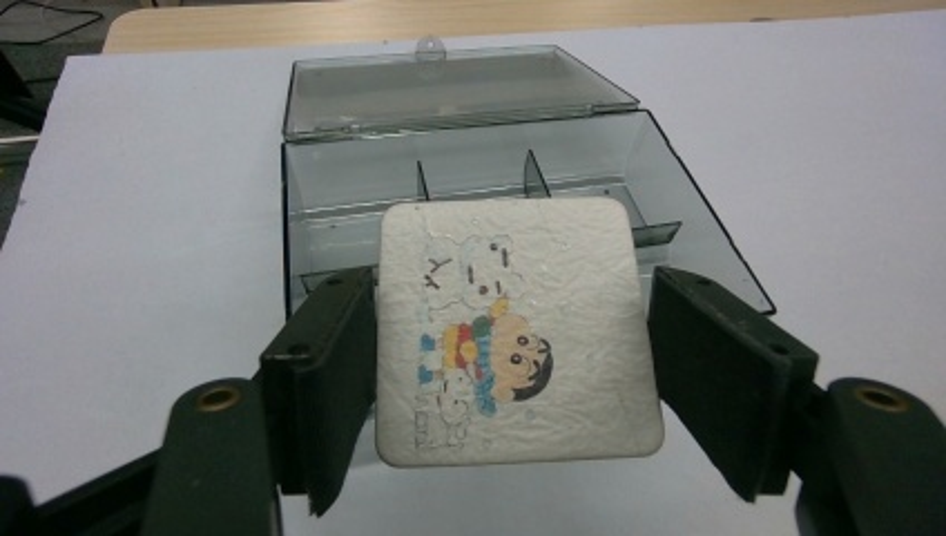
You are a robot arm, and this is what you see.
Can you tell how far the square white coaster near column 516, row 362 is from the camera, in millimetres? about 91 mm
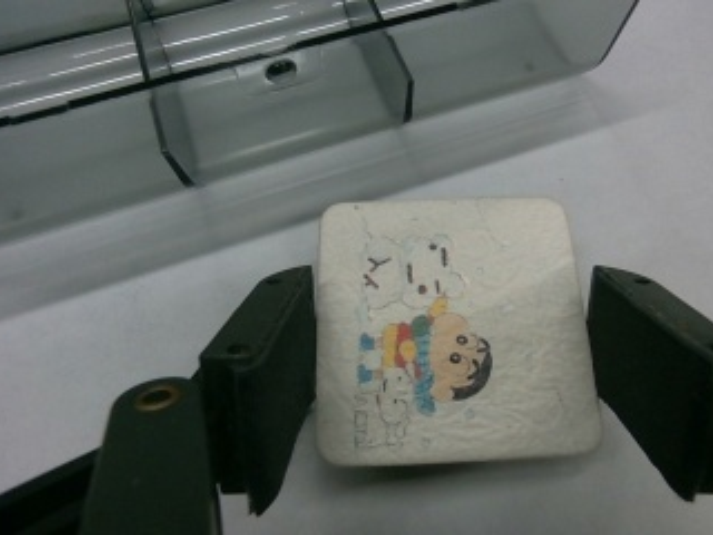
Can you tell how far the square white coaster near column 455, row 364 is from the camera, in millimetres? about 91 mm
